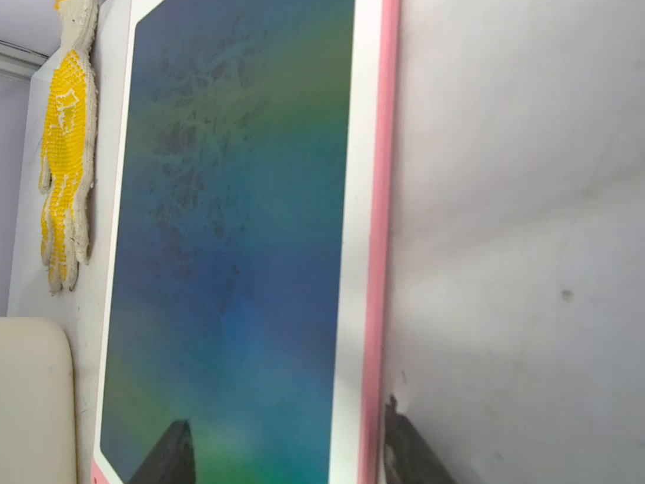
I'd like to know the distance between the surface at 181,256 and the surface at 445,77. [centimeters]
I'd say 12.8 cm.
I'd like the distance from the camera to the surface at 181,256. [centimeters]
Depth: 17.3 cm.
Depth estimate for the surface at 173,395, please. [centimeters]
About 17.1 cm from the camera.
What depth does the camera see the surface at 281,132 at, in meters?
0.129 m or so.
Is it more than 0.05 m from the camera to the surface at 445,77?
yes
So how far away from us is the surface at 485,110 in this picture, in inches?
3.6 in.
